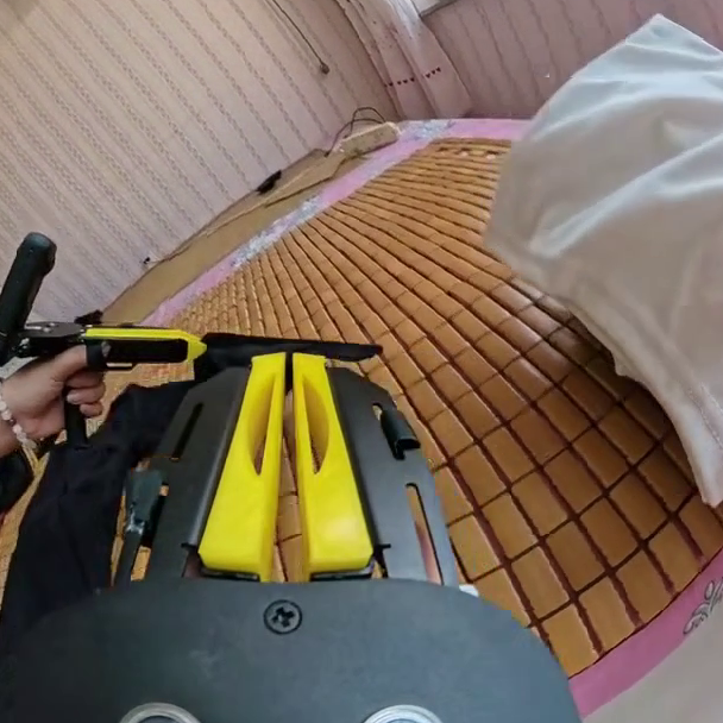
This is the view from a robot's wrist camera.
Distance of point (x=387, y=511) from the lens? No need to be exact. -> The camera is 0.07 metres from point (x=387, y=511).
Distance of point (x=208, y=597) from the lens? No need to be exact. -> The camera is 0.04 metres from point (x=208, y=597).
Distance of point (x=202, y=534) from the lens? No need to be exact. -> The camera is 0.06 metres from point (x=202, y=534).
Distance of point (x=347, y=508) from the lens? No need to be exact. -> The camera is 0.07 metres from point (x=347, y=508).
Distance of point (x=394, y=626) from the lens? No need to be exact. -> The camera is 0.04 metres from point (x=394, y=626).
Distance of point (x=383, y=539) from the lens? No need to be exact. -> The camera is 0.06 metres from point (x=383, y=539).
